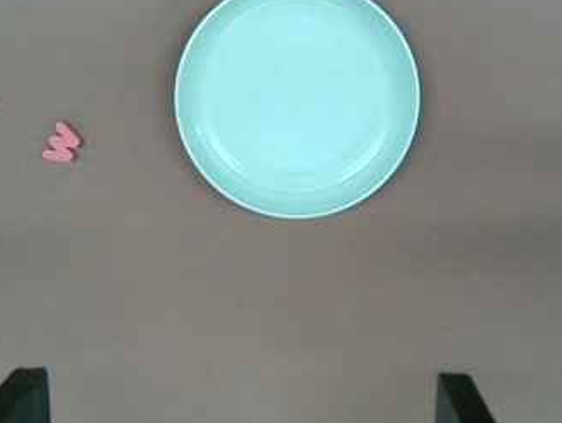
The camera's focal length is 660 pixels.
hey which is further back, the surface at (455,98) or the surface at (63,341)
surface at (63,341)
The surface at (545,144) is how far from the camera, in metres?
0.561
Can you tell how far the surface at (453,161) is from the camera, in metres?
0.567
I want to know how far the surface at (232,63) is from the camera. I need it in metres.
0.540
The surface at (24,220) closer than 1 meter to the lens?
yes
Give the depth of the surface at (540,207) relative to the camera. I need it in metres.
0.579
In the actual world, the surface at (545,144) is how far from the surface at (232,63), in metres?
0.277
